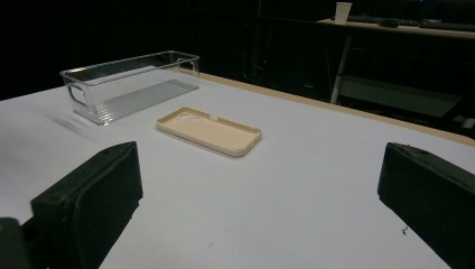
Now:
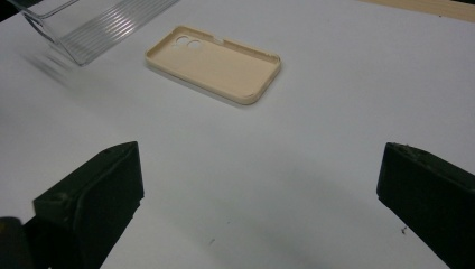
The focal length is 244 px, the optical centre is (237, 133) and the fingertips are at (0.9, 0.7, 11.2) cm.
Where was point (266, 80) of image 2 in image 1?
[251, 142]
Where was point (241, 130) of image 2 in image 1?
[232, 172]
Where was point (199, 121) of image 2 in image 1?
[198, 165]
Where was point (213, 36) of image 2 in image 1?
[210, 115]
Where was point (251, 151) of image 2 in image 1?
[241, 185]
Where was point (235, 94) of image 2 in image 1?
[228, 148]
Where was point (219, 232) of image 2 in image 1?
[216, 238]
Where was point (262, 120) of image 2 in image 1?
[249, 166]
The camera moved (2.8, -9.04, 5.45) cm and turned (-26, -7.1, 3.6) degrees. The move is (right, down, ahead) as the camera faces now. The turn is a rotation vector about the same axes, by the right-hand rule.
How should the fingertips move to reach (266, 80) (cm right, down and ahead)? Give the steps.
Match in image 1: (251, 142)
Lens distortion: small
With the camera's turn undone = (251, 142) rotated by (26, 7.1, -3.6) degrees = (282, 22)
Parallax in y = 22 − 80 = -58 px
Pixels from centre = 22 − 133 = -111 px
Depth = (focal length × move down − pixels from centre × move ahead) ÷ parallax = (244 × (-9.04) − (-111) × 5.45) ÷ (-58) = (-2205.76 − (-604.95)) ÷ (-58) = -1600.81 ÷ (-58) = 27.6 cm
Right of the camera = (x − centre x) × depth ÷ focal length = (266 − 237) × 27.6 ÷ 244 = 3.3 cm
Down from the camera = (y − centre y) × depth ÷ focal length = (80 − 133) × 27.6 ÷ 244 = -6.0 cm
From the fingertips = (right, down, depth) − fingertips = (3.3, -6.0, 27.6) − (0.9, 0.7, 11.2) = (2.4, -6.7, 16.4) cm
Would closing now pinch that exact spot? no
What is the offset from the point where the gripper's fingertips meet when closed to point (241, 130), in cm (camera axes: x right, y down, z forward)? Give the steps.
Match in image 1: (232, 172)
Lens distortion: small
With the camera's turn undone = (232, 172) rotated by (26, 7.1, -3.6) degrees = (262, 58)
Parallax in y = 58 − 130 = -72 px
Pixels from centre = 58 − 133 = -75 px
Depth = (focal length × move down − pixels from centre × move ahead) ÷ parallax = (244 × (-9.04) − (-75) × 5.45) ÷ (-72) = (-2205.76 − (-408.75)) ÷ (-72) = -1797.01 ÷ (-72) = 25.0 cm
Right of the camera = (x − centre x) × depth ÷ focal length = (241 − 237) × 25.0 ÷ 244 = 0.4 cm
Down from the camera = (y − centre y) × depth ÷ focal length = (130 − 133) × 25.0 ÷ 244 = -0.3 cm
From the fingertips = (right, down, depth) − fingertips = (0.4, -0.3, 25.0) − (0.9, 0.7, 11.2) = (-0.5, -1.0, 13.8) cm
Would closing now pinch that exact spot? no
